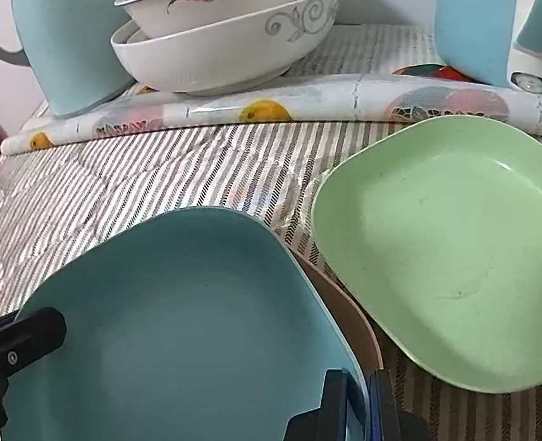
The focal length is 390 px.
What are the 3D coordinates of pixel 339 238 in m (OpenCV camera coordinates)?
(0.033, 0.009, 0.185)

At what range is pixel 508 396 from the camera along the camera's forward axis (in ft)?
0.419

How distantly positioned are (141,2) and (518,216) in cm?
28.3

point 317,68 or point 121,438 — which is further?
point 317,68

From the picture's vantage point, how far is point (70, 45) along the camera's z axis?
12.63 inches

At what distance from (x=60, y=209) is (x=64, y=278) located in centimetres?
14.9

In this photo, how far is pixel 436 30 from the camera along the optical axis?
0.281 meters

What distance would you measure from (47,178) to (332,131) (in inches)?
10.10

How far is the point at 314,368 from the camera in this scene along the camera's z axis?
5.11 inches

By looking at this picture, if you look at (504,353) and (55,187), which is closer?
(504,353)

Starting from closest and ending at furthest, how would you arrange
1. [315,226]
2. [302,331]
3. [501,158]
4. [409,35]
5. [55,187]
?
[302,331], [315,226], [501,158], [55,187], [409,35]

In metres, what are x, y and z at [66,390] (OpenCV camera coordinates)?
(-0.099, 0.071, 0.151)

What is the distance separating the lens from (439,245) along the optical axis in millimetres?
183

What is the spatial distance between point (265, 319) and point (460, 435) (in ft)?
0.304

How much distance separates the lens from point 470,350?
14.5cm

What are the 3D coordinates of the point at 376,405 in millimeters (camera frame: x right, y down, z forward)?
(25, 46, 86)

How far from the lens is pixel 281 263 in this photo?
0.147m

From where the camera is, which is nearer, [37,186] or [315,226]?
[315,226]

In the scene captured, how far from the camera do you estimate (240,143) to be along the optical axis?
0.882ft

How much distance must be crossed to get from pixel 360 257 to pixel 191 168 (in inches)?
5.41

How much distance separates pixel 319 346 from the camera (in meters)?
0.128

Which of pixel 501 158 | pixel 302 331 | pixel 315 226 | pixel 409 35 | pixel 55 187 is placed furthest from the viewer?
pixel 409 35

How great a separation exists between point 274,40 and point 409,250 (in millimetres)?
166
